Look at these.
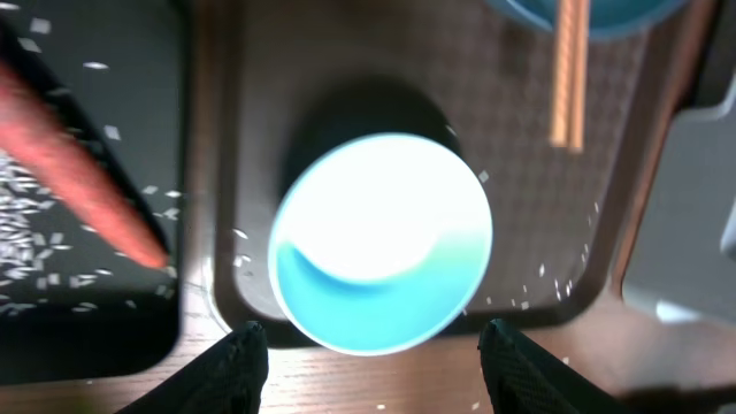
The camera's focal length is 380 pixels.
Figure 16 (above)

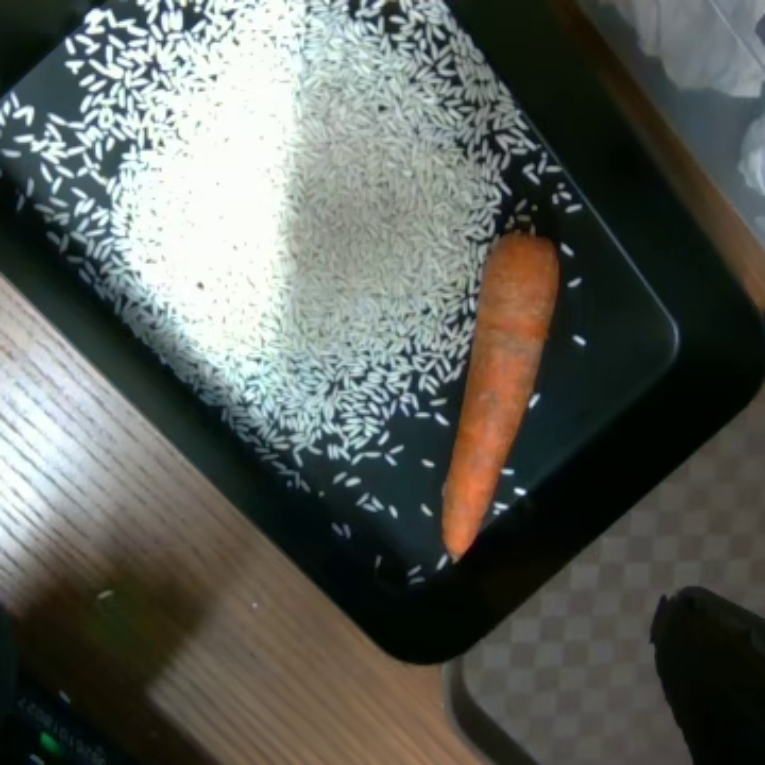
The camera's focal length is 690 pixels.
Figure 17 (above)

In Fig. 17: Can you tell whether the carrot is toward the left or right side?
right

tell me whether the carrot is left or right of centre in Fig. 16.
left

